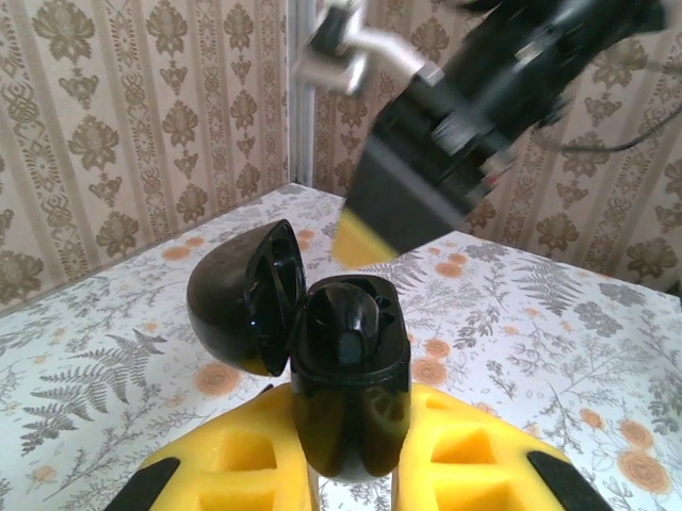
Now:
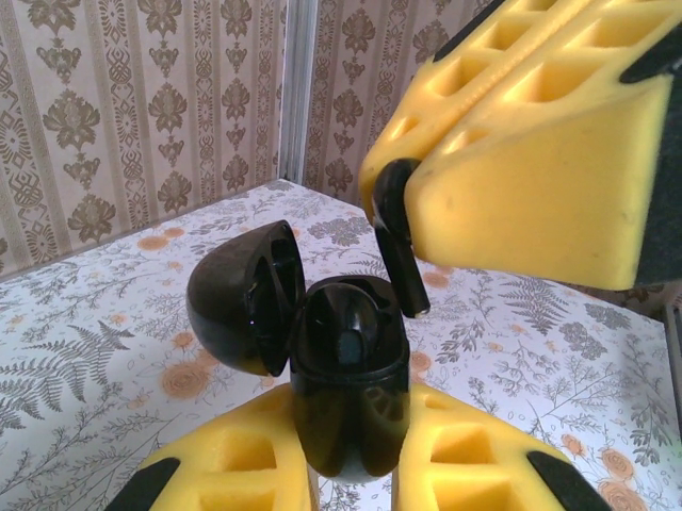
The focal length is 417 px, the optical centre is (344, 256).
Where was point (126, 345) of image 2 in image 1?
[160, 350]
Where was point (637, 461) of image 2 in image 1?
[656, 430]
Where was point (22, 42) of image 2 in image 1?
[46, 74]
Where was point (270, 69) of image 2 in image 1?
[274, 78]
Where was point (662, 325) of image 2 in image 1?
[677, 299]
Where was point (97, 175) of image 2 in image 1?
[120, 192]
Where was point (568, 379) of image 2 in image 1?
[584, 357]
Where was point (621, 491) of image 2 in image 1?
[641, 459]
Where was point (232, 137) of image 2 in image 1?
[243, 147]
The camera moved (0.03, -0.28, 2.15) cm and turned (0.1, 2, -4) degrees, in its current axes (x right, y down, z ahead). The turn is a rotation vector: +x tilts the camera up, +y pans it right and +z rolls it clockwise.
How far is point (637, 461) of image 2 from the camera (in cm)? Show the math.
Same point in image 1: (656, 430)
Lens distortion: small
With the camera's turn undone = (656, 430) rotated by (-0.1, -2, 4) degrees = (622, 447)
Parallax in x = 622 - 637 = -15 px
Pixels from centre = 622 - 344 = 278 px
Depth = (focal length * move right - pixels from centre * move ahead) / parallax = (417 * 0.03 - 278 * 2.15) / (-15) = (12.51 - 597.7) / (-15) = -585.19 / (-15) = 39.0 cm
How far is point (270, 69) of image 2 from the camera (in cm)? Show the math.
Same point in image 1: (274, 78)
Lens distortion: small
With the camera's turn undone = (274, 78) rotated by (-0.1, -2, 4) degrees = (272, 73)
Parallax in y = 73 - 69 = 4 px, too small to triangulate
Depth ~ 77.5 cm
